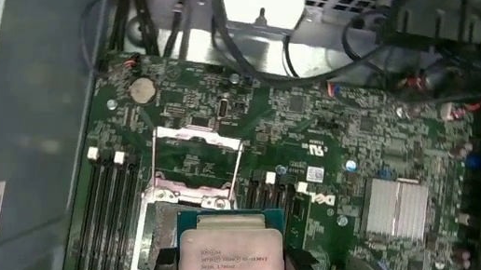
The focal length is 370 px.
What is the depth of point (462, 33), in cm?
22.3
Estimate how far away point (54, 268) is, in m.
0.283
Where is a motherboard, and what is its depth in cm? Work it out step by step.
Location: (185, 136)
Edge pixels: (78, 171), (459, 226)
Apparent span = √((459 - 78)² + (226 - 171)²) = 385 px
True span ≈ 30.5 cm
Distance = focal length × true span / apparent span = 370 × 30.5 / 385 = 29.3 cm
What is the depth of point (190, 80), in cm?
29.9
